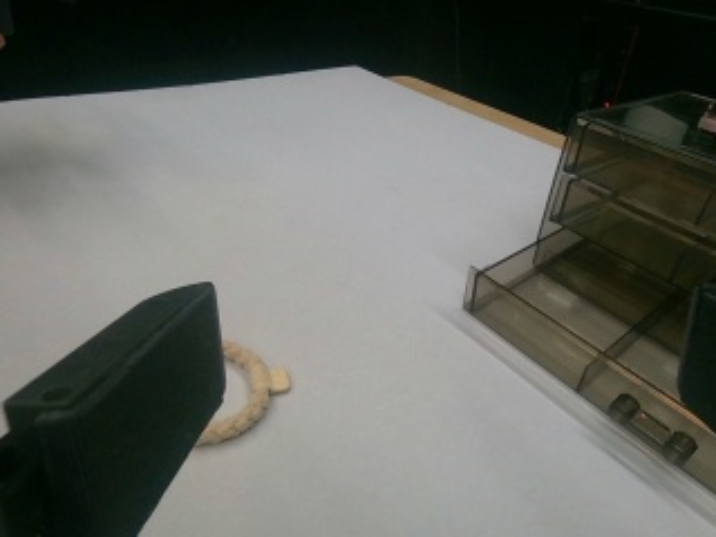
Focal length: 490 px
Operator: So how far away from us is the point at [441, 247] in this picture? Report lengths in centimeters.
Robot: approx. 33.2cm
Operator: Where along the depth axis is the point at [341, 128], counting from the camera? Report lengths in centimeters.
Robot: approx. 51.4cm
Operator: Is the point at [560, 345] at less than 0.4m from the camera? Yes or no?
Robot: yes
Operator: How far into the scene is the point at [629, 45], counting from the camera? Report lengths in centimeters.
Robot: approx. 183.4cm
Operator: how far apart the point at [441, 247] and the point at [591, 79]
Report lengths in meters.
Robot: approx. 1.981m
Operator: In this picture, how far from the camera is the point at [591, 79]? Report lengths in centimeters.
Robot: approx. 192.0cm
